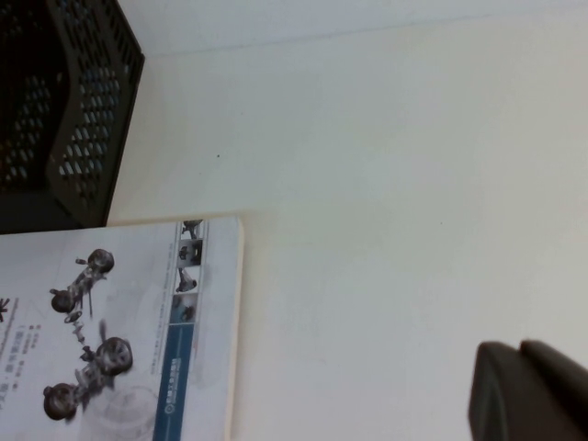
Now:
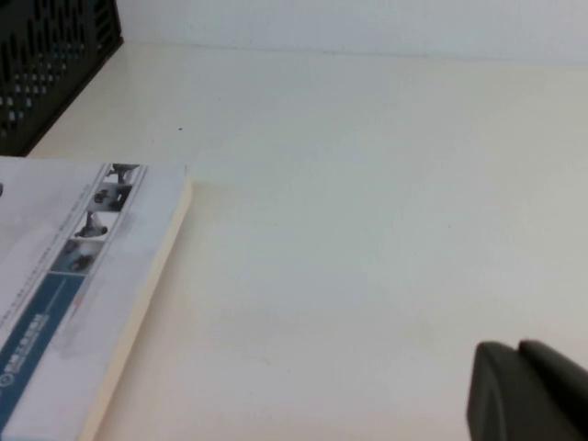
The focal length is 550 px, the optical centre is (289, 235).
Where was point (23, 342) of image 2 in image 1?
[171, 381]
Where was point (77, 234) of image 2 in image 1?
[177, 290]
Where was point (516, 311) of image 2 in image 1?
[489, 295]
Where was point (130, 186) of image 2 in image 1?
[201, 241]
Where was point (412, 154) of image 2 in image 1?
[408, 152]
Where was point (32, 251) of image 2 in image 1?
[152, 309]
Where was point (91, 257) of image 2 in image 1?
[193, 308]
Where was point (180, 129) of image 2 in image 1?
[218, 156]
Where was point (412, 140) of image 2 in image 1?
[407, 134]
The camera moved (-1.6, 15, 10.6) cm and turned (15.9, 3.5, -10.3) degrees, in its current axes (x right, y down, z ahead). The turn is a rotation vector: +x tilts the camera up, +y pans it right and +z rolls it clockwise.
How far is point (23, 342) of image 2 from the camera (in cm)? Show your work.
Match in image 1: (171, 381)
Lens distortion: small
Without the rotation = (171, 381) rotated by (-15.9, -3.5, 10.3) degrees = (76, 534)
Shift in y = 534 - 342 = 192 px
Pixels from centre = 534 - 235 = 299 px
Depth = (focal length * move down - pixels from centre * move ahead) / shift = (550 * 15 - 299 * 10.6) / 192 = (8250 - 3169.4) / 192 = 5080.6 / 192 = 26.5 cm
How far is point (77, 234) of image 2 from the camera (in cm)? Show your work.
Match in image 1: (177, 290)
Lens distortion: small
Without the rotation = (177, 290) rotated by (-15.9, -3.5, 10.3) degrees = (110, 428)
Shift in y = 428 - 234 = 194 px
Pixels from centre = 428 - 235 = 193 px
Depth = (focal length * move down - pixels from centre * move ahead) / shift = (550 * 15 - 193 * 10.6) / 194 = (8250 - 2045.8) / 194 = 6204.2 / 194 = 32.0 cm
